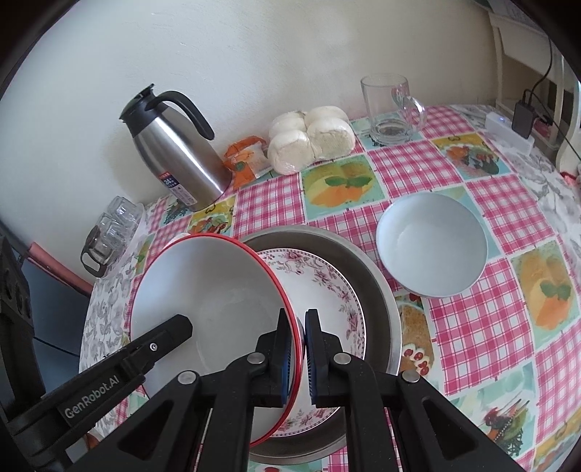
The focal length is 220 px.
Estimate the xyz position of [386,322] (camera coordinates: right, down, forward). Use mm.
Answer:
(69, 50, 152)

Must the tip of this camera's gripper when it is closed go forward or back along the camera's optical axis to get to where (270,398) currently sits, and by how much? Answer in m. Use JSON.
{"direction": "back", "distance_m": 0.065}

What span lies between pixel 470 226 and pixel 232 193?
15.50 inches

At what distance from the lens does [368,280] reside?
0.570 ft

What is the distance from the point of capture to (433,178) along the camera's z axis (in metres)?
0.260

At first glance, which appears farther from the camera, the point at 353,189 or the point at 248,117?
the point at 248,117

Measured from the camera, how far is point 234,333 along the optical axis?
148mm

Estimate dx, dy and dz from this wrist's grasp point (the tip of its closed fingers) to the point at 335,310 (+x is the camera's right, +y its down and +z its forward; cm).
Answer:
(3.6, 1.3, 6.5)

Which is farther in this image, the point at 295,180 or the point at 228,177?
the point at 228,177

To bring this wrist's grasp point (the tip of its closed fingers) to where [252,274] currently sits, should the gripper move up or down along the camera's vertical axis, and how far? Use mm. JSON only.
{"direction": "up", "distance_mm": 25}

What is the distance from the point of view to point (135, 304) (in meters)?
0.112

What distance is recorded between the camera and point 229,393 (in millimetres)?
59

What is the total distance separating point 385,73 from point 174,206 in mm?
589

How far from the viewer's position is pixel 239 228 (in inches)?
13.88

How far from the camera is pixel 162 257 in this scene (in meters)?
0.117

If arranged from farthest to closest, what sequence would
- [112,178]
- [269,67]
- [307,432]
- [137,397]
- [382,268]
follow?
[112,178] → [269,67] → [137,397] → [382,268] → [307,432]

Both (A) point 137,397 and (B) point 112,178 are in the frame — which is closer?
(A) point 137,397

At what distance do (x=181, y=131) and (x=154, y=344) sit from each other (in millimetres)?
365

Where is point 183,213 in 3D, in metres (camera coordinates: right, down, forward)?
(-0.252, -0.096, 0.457)

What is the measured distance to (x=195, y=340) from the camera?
147 mm

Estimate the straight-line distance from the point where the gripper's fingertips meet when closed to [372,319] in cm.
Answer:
6.8

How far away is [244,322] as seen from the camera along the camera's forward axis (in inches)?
5.82

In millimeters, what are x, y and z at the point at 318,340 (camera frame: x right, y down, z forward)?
(10, 36, 90)

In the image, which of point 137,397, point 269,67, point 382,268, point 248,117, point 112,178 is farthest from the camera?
point 112,178

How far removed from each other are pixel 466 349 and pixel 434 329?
0.145ft

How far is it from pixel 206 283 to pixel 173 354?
5.8cm

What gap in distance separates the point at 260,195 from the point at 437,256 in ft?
0.945
